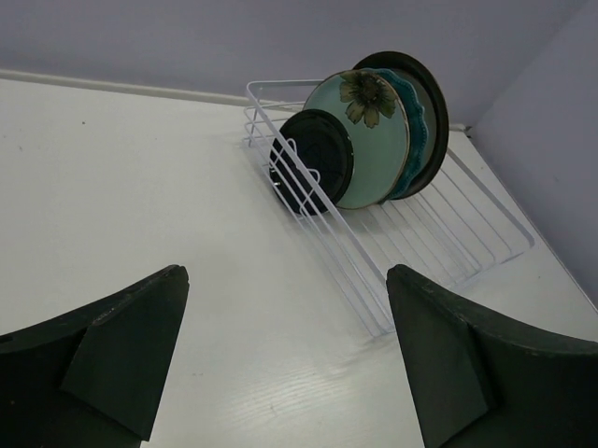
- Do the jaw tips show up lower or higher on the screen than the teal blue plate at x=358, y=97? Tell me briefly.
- In the shot, the jaw tips appear lower than the teal blue plate at x=358, y=97.
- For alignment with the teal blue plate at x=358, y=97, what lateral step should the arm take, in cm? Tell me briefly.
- My estimate is 8.7 cm to the right.
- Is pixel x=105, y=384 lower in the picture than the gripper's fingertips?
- Yes.
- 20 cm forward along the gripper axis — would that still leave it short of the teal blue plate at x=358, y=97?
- Yes
